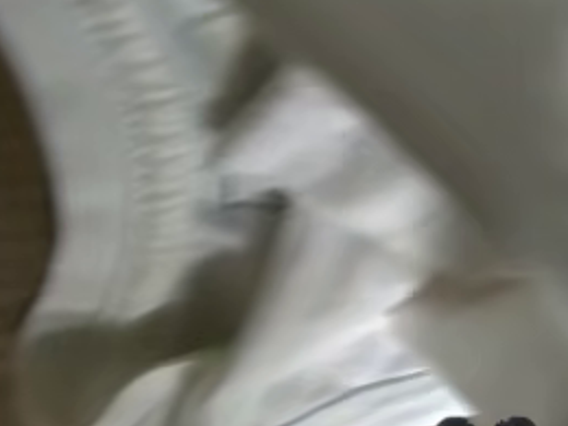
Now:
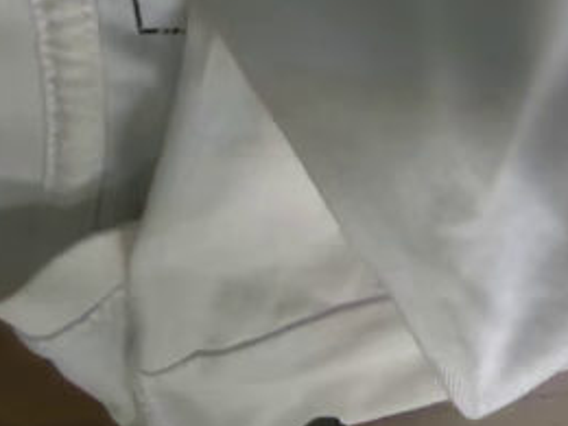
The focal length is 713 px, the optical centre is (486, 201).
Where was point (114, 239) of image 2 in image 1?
[182, 370]
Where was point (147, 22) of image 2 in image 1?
[233, 200]
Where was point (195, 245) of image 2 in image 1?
[262, 379]
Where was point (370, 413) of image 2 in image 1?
out of view
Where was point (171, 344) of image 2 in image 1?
out of view
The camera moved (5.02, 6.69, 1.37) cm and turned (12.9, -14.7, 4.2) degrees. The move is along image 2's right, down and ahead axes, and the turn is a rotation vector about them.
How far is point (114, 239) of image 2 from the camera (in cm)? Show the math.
Match in image 1: (182, 370)
Lens distortion: small
Without the rotation = (182, 370) rotated by (-12.9, 14.7, -4.2) degrees = (384, 549)
Shift in y = 549 - 239 = 310 px
Pixels from centre = 549 - 201 = 348 px
Depth = (focal length * move down - pixels from centre * move ahead) / shift = (713 * 6.69 - 348 * 1.37) / 310 = (4769.97 - 476.76) / 310 = 4293.21 / 310 = 13.8 cm
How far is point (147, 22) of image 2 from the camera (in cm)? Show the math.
Match in image 1: (233, 200)
Lens distortion: small
Without the rotation = (233, 200) rotated by (-12.9, 14.7, -4.2) degrees = (429, 371)
Shift in y = 371 - 22 = 349 px
Pixels from centre = 371 - 201 = 170 px
Depth = (focal length * move down - pixels from centre * move ahead) / shift = (713 * 6.69 - 170 * 1.37) / 349 = (4769.97 - 232.9) / 349 = 4537.07 / 349 = 13.0 cm
